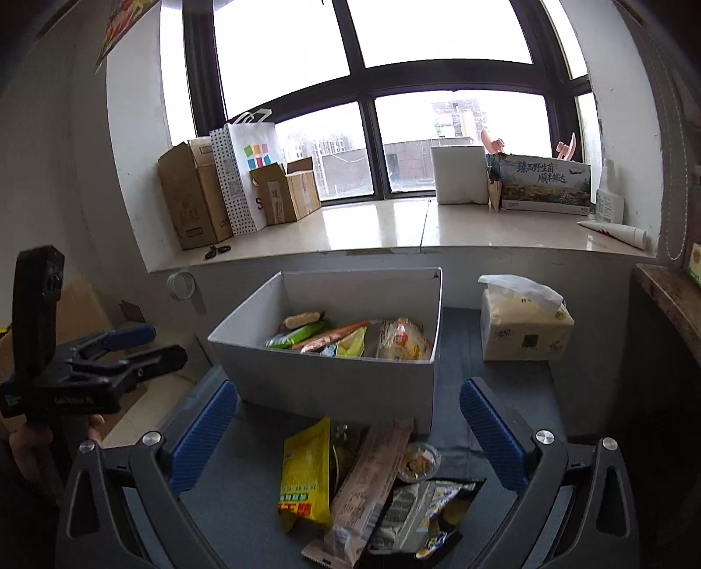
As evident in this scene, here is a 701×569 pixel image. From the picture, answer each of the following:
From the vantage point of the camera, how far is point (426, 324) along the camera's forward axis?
1.415 ft

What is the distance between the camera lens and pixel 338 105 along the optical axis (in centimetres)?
83.9

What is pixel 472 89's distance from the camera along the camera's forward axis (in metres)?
0.64

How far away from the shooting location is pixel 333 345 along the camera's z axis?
1.188 ft

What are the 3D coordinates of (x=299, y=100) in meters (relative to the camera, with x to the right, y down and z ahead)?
(-0.184, -0.810, 0.843)

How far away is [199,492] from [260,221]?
83.0 cm

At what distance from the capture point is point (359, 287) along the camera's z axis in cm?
44.5

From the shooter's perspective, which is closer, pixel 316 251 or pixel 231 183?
pixel 316 251

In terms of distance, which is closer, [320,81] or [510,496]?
[510,496]

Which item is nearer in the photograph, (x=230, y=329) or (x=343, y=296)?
(x=230, y=329)

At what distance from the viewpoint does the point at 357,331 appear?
0.37 metres

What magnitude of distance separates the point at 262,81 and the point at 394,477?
1.37 metres

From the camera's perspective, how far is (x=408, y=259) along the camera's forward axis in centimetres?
47.7

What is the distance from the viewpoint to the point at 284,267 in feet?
1.88

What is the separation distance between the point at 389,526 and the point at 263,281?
55.8cm

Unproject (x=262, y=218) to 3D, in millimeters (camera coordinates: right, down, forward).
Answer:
(-291, -298, 883)

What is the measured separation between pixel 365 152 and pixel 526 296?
853 millimetres
